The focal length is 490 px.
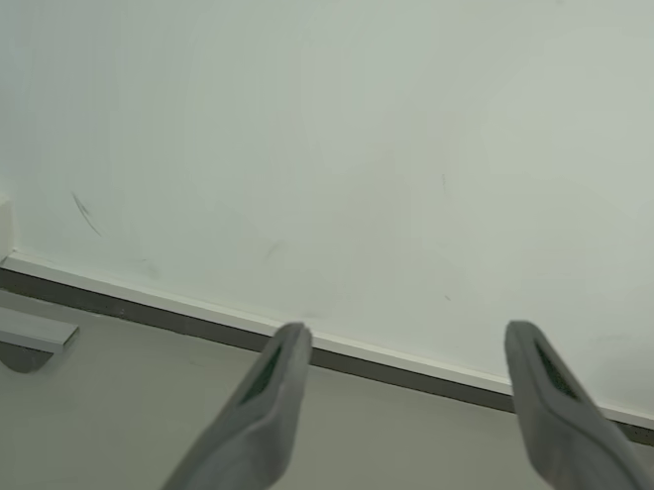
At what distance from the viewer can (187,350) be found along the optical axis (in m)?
0.787

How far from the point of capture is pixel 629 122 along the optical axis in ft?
1.931

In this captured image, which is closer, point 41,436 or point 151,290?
point 41,436

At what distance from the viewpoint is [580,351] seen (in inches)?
29.56

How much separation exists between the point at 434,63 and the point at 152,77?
1.137 feet

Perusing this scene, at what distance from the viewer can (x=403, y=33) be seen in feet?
1.924

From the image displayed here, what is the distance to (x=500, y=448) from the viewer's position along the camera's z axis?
745mm

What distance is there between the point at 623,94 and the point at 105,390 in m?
0.786

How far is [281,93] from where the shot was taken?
0.637 metres

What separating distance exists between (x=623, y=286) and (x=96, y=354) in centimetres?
80.0

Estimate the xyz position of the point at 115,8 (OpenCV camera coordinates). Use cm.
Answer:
(-24.0, -27.1, 62.1)

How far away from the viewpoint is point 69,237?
771 millimetres

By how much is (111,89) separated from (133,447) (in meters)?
0.451

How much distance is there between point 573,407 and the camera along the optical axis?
7.3cm

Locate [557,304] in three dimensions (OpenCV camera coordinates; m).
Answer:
(0.364, 0.092, 0.718)

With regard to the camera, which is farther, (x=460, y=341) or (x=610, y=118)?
(x=460, y=341)

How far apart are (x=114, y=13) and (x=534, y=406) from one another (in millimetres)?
680

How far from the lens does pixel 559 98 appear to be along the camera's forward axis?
1.935 feet

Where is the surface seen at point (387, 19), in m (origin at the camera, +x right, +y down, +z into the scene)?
(0.073, -0.260, 0.583)

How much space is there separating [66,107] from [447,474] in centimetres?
72.5

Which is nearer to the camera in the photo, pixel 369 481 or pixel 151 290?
pixel 369 481
